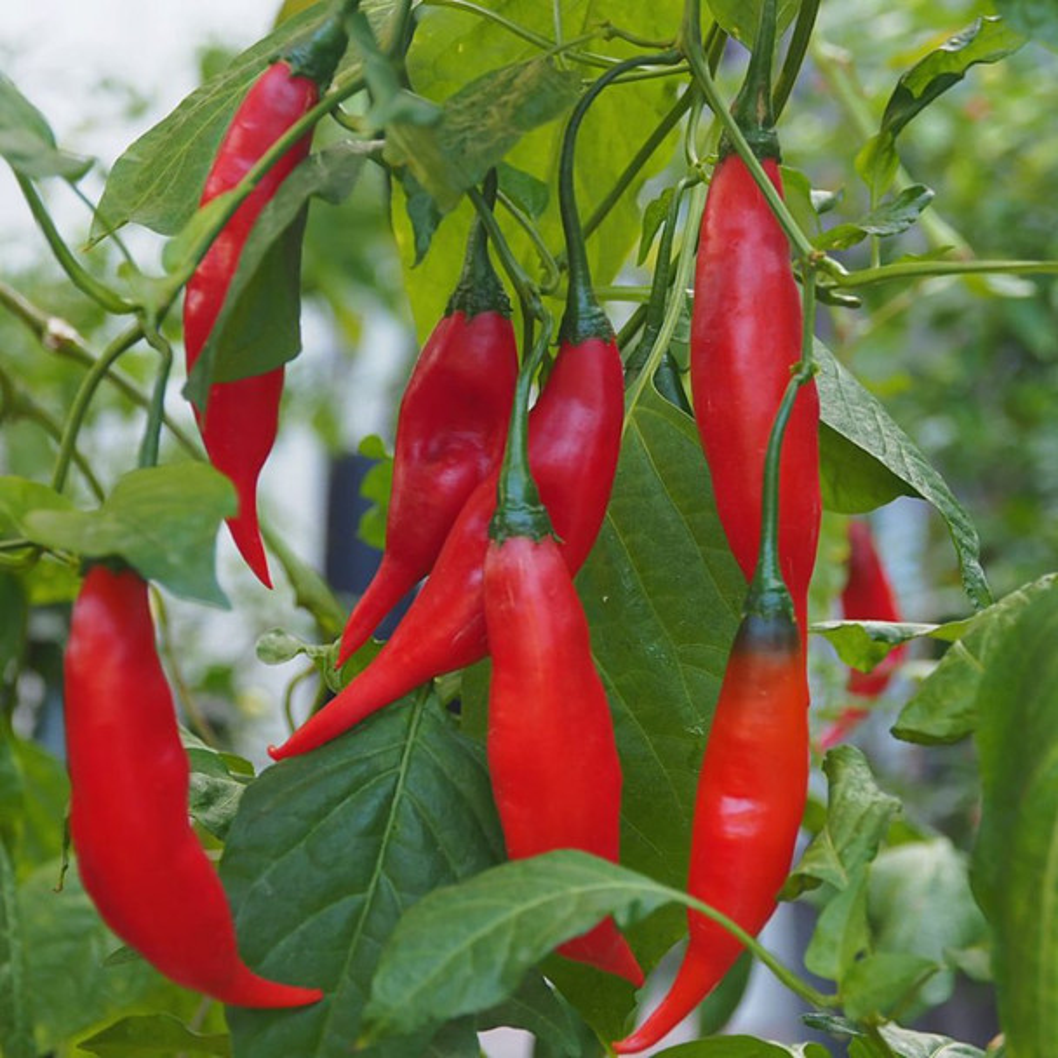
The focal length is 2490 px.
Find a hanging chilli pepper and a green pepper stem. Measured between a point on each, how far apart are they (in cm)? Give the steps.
Hanging chilli pepper: pixel (555, 472), depth ≈ 49.9 cm
Green pepper stem: pixel (768, 554), depth ≈ 47.6 cm
Offset in the image plane ≈ 4.3 cm
Depth offset = 49.9 - 47.6 = 2.3 cm
Total distance = sqrt(offset in the image plane^2 + depth offset^2) = sqrt(4.3^2 + 2.3^2) = 4.9 cm
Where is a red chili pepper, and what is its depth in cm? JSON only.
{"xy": [206, 289], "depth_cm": 48.4}
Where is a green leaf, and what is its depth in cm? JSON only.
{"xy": [496, 937], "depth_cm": 42.7}
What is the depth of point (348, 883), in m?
0.49
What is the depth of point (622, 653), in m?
0.55
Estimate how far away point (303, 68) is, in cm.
49.1
